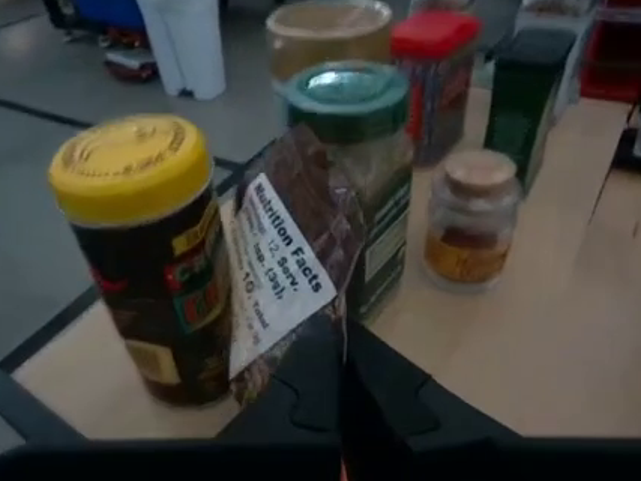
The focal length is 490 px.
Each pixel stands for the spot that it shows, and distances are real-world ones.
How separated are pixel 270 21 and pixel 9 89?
136.04 inches

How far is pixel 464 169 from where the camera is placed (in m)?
0.217

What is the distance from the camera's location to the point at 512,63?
25.9cm

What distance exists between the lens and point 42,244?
1.744m

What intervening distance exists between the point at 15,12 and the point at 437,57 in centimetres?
531.1

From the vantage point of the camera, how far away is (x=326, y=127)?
16.6 cm

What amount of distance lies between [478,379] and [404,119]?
0.359ft

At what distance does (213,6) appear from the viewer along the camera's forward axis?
2535 mm

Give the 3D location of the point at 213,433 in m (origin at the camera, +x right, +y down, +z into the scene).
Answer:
(-0.042, 0.076, 0.187)

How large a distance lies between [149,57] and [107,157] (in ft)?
10.177

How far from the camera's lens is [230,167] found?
2.119 metres

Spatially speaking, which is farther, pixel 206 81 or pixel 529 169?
pixel 206 81

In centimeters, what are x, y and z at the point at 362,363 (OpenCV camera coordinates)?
(0.7, 2.1, 8.2)

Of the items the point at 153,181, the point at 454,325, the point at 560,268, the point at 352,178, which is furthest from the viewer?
the point at 560,268

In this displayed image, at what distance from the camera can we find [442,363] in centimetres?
20.9

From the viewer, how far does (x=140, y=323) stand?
16.4cm

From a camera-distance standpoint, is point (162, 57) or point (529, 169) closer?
point (529, 169)
